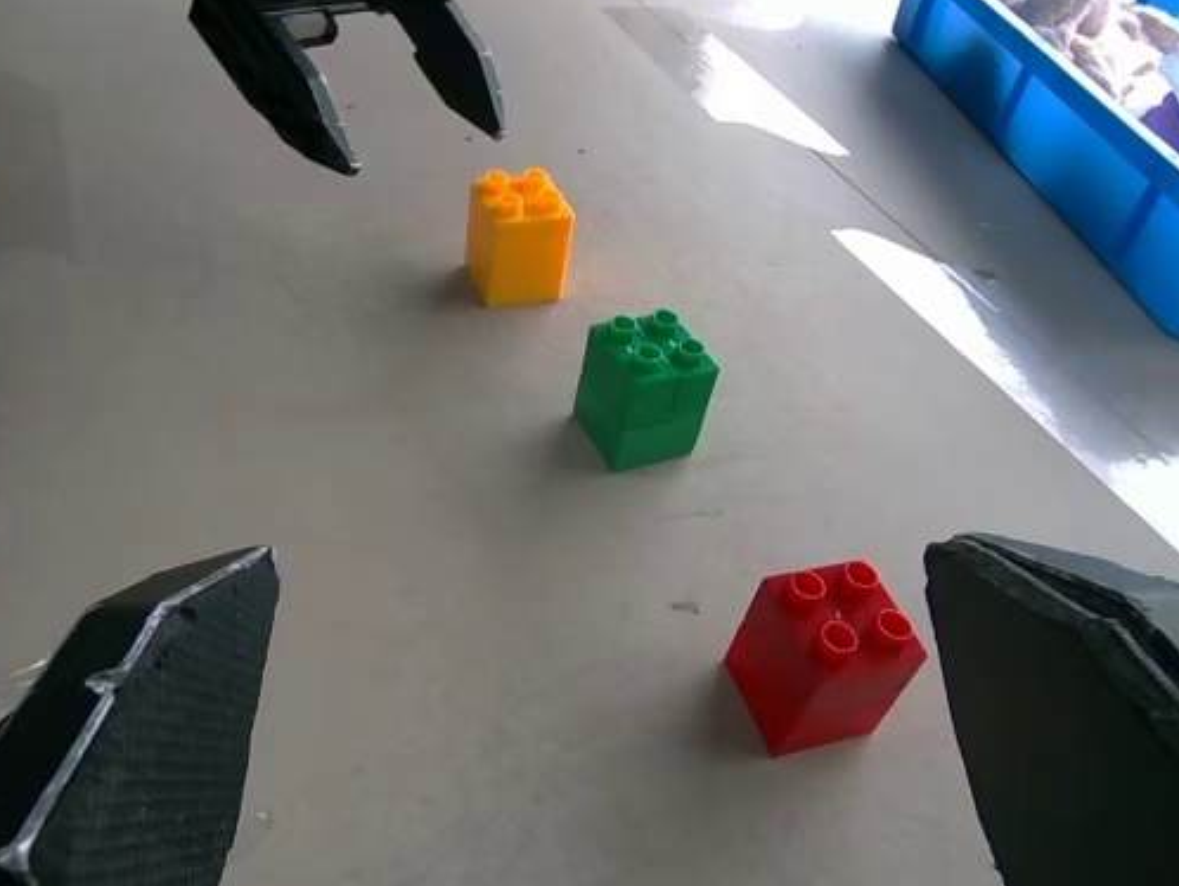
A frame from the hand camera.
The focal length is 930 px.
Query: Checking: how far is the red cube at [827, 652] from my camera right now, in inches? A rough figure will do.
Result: It's roughly 8 inches from the lens.
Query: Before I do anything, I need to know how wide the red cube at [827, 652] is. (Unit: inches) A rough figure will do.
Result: 2 inches or so.
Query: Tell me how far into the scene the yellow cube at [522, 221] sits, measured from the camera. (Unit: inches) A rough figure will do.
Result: 13 inches.
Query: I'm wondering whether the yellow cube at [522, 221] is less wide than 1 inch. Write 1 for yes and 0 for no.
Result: 0
